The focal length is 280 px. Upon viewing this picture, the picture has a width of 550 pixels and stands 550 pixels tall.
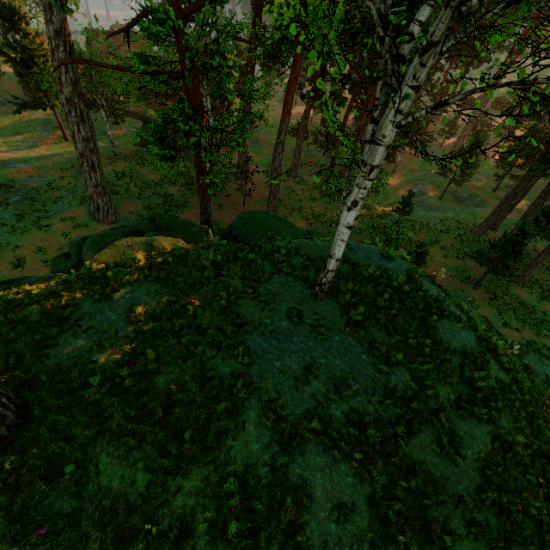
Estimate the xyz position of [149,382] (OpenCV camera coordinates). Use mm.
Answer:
(-2826, 2437, 6215)

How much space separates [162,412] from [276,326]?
345 centimetres

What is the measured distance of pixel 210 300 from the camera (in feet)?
26.6

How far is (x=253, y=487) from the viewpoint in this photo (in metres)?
5.34

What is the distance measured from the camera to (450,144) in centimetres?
5372

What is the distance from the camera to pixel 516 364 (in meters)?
13.1

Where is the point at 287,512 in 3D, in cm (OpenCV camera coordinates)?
(24, 452, 523)

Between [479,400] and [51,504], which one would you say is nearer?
[51,504]

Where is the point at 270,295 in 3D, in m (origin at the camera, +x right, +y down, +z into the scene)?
(-0.15, 0.63, 8.56)

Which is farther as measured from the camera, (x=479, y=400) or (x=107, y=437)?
(x=479, y=400)

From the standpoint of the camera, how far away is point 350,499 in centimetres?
612

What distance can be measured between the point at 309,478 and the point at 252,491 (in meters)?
1.30

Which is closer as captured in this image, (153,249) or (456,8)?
(456,8)

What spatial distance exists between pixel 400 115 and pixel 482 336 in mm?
9590

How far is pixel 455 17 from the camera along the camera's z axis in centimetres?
426

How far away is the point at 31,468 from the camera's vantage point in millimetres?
4875

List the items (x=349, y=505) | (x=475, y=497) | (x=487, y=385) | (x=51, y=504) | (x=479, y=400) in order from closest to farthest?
(x=51, y=504)
(x=349, y=505)
(x=475, y=497)
(x=479, y=400)
(x=487, y=385)

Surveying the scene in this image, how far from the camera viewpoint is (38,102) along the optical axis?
33.9 m

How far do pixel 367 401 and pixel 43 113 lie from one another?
59976mm

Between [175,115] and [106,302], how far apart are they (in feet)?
18.7

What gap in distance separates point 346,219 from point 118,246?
8355 mm

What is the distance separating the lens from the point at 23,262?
17609 millimetres

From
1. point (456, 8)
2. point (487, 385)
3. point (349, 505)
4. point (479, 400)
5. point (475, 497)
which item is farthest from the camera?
point (487, 385)
